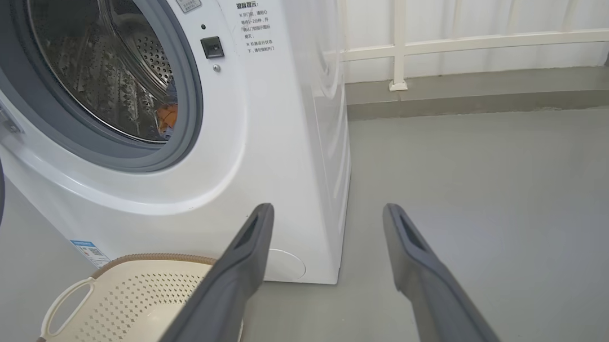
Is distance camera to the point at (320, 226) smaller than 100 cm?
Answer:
yes
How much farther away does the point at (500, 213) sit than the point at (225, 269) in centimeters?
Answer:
52.6
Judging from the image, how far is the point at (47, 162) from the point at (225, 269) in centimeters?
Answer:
59.1
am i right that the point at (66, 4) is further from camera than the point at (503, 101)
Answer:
no
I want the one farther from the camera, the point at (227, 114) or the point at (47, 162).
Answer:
point at (47, 162)
